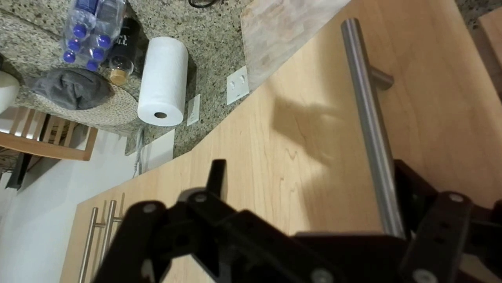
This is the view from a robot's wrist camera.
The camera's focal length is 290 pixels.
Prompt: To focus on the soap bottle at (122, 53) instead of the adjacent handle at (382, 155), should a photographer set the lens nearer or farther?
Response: Farther.

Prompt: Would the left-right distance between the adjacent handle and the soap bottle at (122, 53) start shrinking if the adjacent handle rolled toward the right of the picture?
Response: No.

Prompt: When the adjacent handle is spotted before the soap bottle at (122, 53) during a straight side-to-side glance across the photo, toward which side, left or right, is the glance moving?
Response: Left.

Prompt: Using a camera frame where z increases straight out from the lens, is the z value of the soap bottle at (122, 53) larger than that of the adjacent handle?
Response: Yes.

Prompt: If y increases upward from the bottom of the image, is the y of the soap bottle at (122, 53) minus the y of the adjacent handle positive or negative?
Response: Positive.

